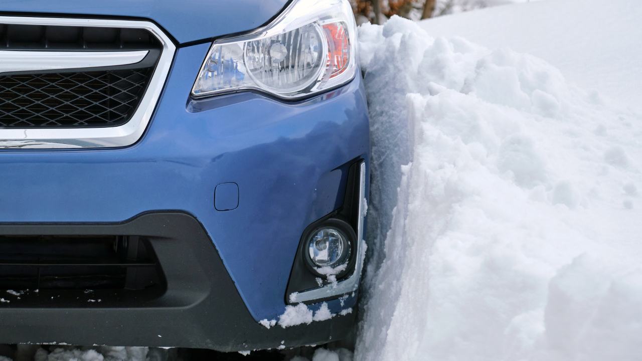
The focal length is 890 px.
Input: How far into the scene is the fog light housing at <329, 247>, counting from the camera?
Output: 1.939 m
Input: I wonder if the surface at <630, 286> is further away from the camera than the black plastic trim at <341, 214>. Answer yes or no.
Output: No
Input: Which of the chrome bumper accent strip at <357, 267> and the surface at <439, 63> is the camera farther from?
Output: The surface at <439, 63>
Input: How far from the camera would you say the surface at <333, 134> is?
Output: 1.886 m
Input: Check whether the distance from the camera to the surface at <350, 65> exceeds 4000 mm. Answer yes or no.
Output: No
